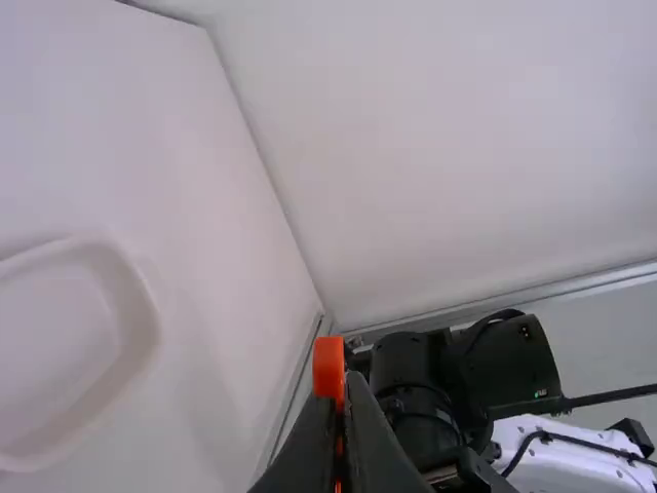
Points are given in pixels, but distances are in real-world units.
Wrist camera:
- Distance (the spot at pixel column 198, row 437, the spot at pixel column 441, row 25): 0.816 m.
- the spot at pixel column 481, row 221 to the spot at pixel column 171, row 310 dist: 0.684 m.
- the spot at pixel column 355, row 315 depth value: 1.036 m.
